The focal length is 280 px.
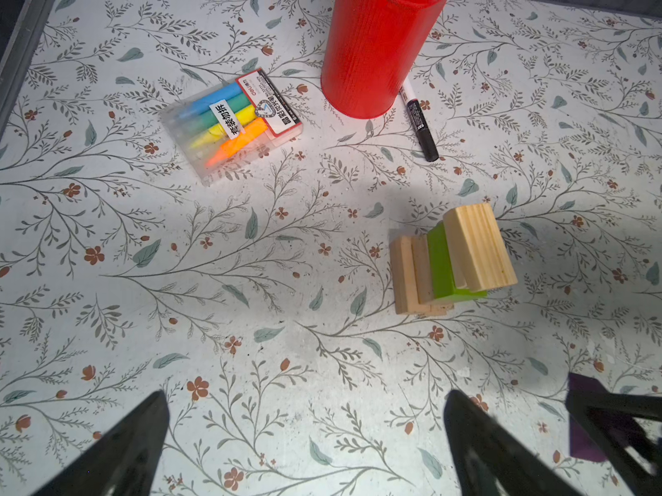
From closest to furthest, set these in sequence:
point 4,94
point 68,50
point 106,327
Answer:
point 106,327
point 4,94
point 68,50

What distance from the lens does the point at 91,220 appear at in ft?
0.89

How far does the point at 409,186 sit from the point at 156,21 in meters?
0.40

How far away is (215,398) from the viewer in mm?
252

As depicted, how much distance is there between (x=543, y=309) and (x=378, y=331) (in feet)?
0.66

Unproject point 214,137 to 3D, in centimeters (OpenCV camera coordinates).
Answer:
(-13.4, -11.8, 30.6)

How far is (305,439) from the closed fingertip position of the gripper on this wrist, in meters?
0.20

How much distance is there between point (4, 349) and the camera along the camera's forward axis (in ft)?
0.74

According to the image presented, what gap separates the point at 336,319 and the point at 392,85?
266 millimetres

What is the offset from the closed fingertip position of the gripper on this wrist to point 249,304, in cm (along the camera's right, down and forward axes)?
(-7.5, 0.3, 18.8)

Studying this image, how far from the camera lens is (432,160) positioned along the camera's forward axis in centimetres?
37.2

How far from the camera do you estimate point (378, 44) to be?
0.948 feet

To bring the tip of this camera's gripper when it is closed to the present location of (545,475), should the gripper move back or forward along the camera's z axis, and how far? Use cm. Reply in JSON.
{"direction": "back", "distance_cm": 2.7}

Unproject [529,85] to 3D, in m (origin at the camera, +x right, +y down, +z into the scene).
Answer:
(0.299, -0.232, 0.455)

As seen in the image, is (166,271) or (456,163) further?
(456,163)

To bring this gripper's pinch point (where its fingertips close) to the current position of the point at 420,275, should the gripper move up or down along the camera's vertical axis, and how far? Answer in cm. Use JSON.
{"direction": "up", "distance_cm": 2.6}

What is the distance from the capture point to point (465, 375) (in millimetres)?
306

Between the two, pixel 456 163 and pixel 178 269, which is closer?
pixel 178 269

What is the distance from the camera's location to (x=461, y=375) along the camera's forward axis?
1.001ft

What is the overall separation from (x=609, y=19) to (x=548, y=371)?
60.3 centimetres

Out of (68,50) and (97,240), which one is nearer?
(97,240)

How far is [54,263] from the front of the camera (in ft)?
0.83

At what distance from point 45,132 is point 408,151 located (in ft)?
1.42

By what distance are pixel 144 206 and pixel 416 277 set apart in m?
0.30

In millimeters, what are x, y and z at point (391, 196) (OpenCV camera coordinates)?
(72, -59, 352)

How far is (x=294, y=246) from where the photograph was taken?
30.9 cm

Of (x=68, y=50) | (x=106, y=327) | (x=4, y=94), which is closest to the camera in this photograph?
(x=106, y=327)
